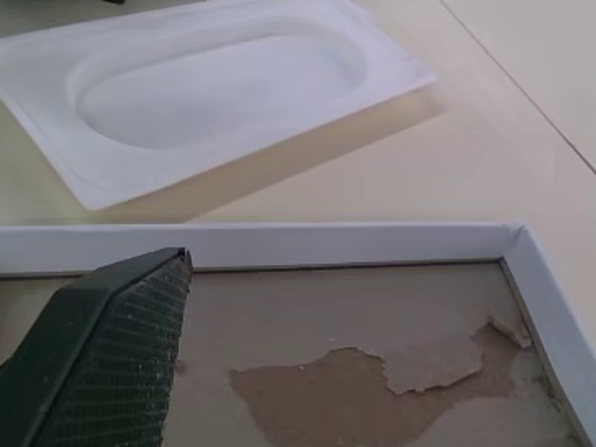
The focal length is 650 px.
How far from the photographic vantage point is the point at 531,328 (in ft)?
0.781

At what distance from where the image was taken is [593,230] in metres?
0.288

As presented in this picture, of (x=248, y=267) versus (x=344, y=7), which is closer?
(x=248, y=267)

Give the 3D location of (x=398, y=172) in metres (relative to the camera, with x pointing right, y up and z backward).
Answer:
(0.045, 0.022, -0.283)

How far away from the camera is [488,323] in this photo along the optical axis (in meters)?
0.236

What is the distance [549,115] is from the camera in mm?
343

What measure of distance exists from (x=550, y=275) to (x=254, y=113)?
0.137 m

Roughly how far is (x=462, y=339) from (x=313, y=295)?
0.184 feet

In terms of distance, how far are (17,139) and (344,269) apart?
0.128 meters

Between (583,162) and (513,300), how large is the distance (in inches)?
4.63

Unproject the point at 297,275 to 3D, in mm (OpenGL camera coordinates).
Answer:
(0, -19, -233)

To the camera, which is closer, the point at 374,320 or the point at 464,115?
the point at 374,320

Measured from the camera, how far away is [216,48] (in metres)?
0.299

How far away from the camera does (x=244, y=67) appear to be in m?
0.295

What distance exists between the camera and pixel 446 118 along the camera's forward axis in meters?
0.317

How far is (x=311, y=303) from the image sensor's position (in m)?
0.227

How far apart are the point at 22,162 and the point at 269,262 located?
95mm

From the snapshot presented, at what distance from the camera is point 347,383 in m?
0.208

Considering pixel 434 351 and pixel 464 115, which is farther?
pixel 464 115

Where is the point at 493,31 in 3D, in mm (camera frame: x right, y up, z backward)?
(119, 116, -383)
